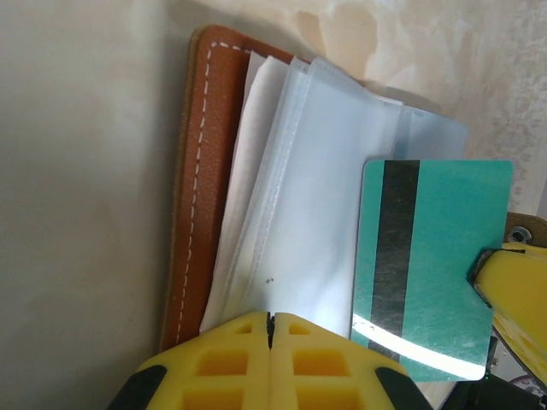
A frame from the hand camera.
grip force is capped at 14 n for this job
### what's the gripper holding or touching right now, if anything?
a card with a dark stripe

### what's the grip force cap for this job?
14 n

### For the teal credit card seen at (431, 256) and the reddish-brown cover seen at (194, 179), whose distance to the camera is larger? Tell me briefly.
Farther: the teal credit card

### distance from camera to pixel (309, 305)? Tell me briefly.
Roughly 0.106 meters.

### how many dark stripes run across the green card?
there is one dark stripe on the green card.

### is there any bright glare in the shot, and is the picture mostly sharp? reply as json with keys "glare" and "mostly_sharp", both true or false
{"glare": true, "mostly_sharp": true}

